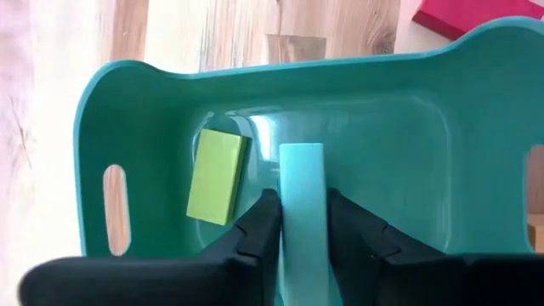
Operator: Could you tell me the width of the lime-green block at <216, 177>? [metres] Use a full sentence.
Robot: Side to side, the width of the lime-green block at <216, 177> is about 0.031 metres.
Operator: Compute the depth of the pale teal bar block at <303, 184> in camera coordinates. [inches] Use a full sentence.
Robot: The camera sees the pale teal bar block at <303, 184> at a depth of 3.6 inches.
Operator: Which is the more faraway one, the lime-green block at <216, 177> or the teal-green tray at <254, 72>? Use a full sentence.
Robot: Between the lime-green block at <216, 177> and the teal-green tray at <254, 72>, the object deeper in the scene is the lime-green block.
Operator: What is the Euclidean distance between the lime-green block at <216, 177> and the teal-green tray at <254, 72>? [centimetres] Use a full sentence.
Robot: The 3D distance between the lime-green block at <216, 177> and the teal-green tray at <254, 72> comes to 7.4 centimetres.
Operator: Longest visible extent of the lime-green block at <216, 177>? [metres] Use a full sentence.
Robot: Measured end to end, the lime-green block at <216, 177> is approximately 0.060 metres.
